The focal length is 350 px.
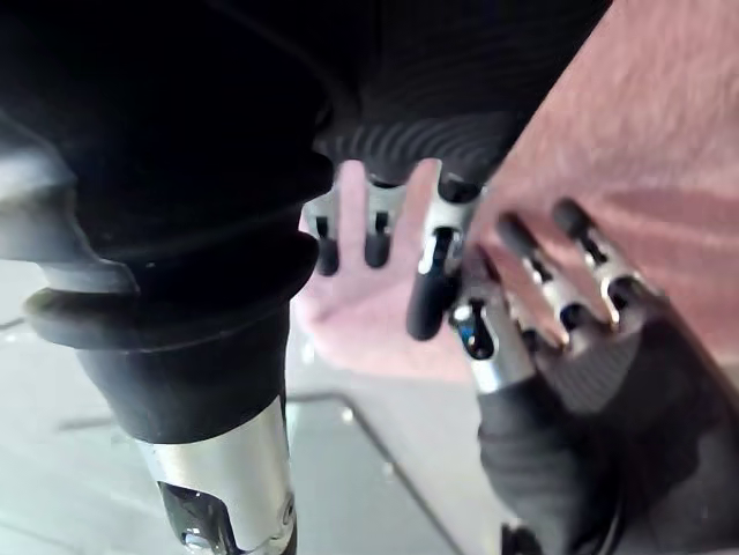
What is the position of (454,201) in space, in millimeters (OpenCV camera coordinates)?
(32, -30, 117)

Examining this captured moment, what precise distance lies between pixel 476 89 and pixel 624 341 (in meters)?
0.18

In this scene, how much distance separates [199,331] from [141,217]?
0.02m

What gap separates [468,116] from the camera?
0.230 feet

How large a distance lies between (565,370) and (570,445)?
0.159ft

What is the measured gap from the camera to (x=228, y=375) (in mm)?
73

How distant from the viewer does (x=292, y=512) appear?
12.1cm

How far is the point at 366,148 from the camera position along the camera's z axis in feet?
0.28

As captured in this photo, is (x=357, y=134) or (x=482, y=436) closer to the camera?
(x=357, y=134)

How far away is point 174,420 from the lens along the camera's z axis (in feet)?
0.24

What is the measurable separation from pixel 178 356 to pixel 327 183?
0.04m

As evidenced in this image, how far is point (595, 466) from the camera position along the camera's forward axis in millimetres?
153

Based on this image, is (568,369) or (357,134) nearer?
(357,134)

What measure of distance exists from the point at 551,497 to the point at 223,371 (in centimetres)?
16.3

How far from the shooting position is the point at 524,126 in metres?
0.08

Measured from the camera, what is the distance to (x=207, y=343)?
6.5 cm

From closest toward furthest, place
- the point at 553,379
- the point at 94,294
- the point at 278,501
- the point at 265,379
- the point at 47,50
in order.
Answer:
the point at 47,50 → the point at 94,294 → the point at 265,379 → the point at 278,501 → the point at 553,379

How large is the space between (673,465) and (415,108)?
183 millimetres

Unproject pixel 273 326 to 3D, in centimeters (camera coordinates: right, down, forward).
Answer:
(-1.8, 0.8, 7.4)

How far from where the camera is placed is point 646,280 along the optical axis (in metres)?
0.19

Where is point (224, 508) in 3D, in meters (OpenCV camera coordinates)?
(-0.037, 0.060, 0.097)

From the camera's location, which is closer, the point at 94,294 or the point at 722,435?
the point at 94,294

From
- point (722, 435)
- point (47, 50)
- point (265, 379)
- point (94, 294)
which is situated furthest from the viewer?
point (722, 435)
